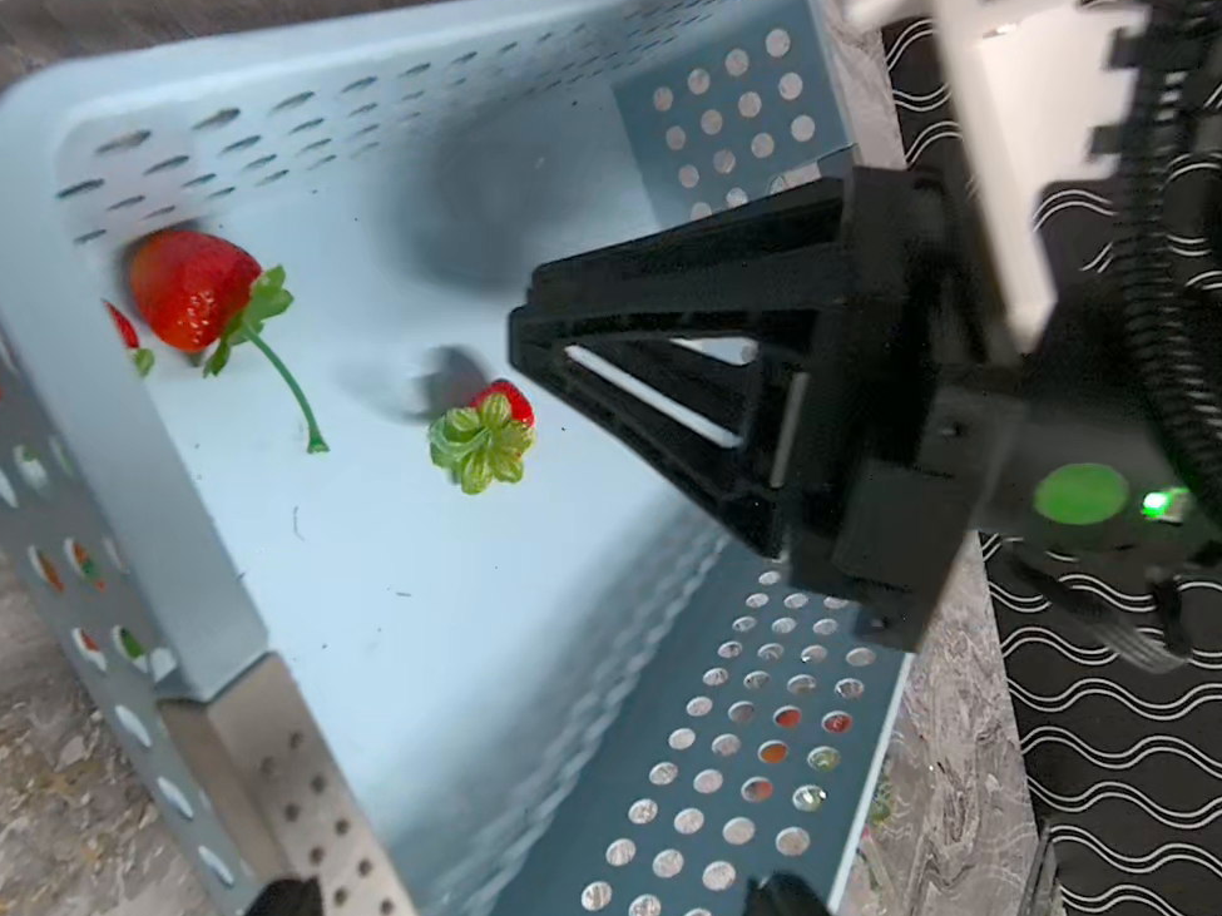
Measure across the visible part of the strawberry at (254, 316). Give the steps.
Real size ≈ 2.6 cm
Opposite edges: (213, 375), (283, 277)
Size in the image = √((283 - 213)² + (375 - 277)²) = 120 px
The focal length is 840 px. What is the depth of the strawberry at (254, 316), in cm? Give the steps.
Depth = focal length × real size / size in the image = 840 × 2.6 / 120 = 18.2 cm
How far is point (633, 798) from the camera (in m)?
0.26
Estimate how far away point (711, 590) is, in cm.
32.8
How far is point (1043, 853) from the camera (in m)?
0.72
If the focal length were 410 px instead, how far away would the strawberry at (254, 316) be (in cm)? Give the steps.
Depth = focal length × real size / size in the image = 410 × 2.6 / 120 = 8.9 cm
